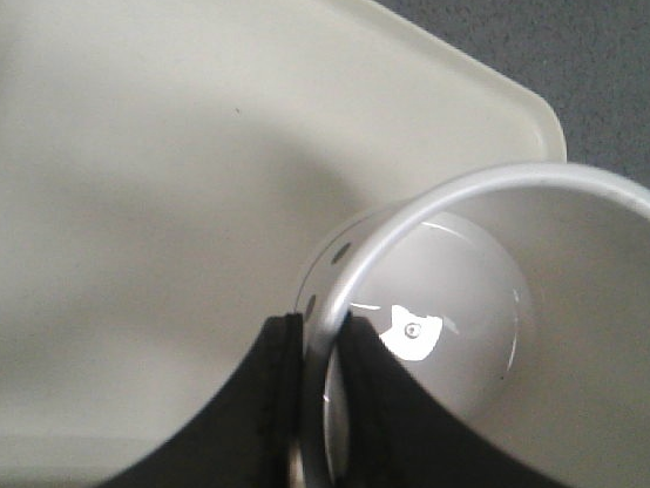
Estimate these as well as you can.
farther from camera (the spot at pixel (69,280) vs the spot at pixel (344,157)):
The spot at pixel (344,157)
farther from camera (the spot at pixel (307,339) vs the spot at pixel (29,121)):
The spot at pixel (29,121)
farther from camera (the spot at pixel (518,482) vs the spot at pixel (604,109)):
The spot at pixel (604,109)
